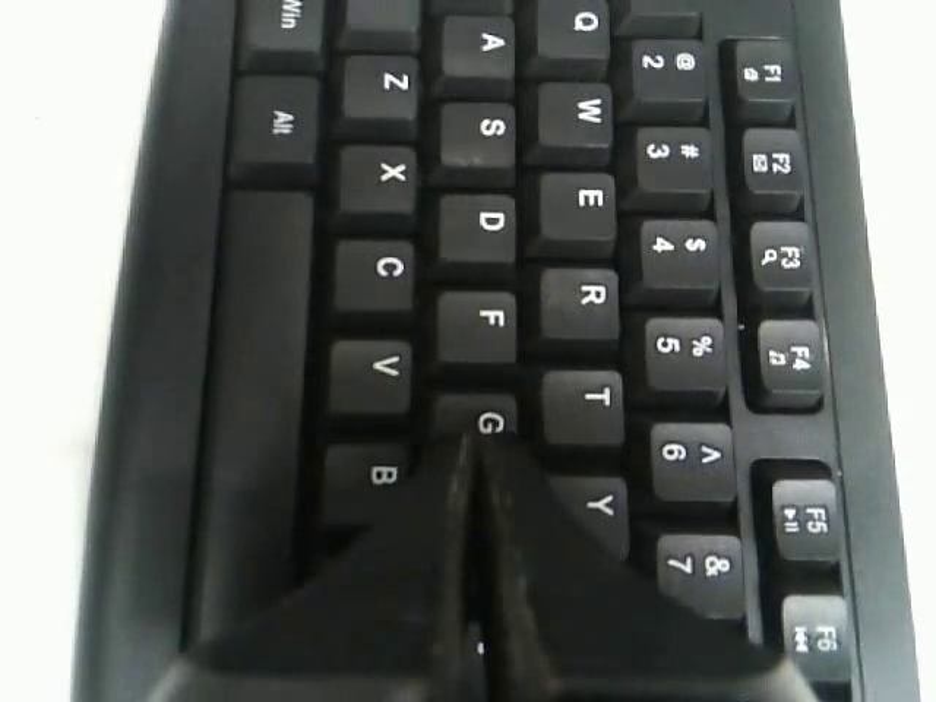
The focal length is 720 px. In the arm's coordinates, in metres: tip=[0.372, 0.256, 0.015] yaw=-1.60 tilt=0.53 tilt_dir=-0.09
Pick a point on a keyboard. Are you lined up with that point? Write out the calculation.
Keyboard: pixel (563, 225)
Going straight down, the gripper lands at: (476, 522)
Gap right in the image ~ 0.016 m
Gap up in the image ~ 0.054 m
Image right, in the arm's axes = (cos(yaw), sin(yaw)) = (cos(-1.60), sin(-1.60)) = (-0.029, -1.000)
Image up, in the arm's axes = (-sin(yaw), cos(yaw)) = (1.000, -0.029)
Move = gap right * image right + gap up * image up = 0.016 * (-0.029, -1.000) + 0.054 * (1.000, -0.029) = (0.054, -0.018) m
Goal = tip + move = (0.372, 0.256) + (0.054, -0.018) = (0.426, 0.238) m
Distance to move = sqrt(0.054**2 + (-0.018)**2) = 0.057 m
Lined up (within 0.02 m)? 0.057 >= 0.02, so no
